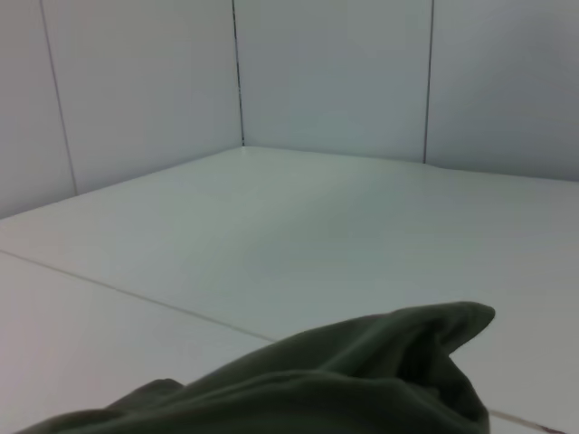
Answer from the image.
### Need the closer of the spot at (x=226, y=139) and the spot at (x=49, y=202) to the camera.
the spot at (x=49, y=202)

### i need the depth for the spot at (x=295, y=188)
0.835 metres

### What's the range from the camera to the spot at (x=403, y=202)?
0.748 metres

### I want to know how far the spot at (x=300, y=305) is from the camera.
0.480 metres

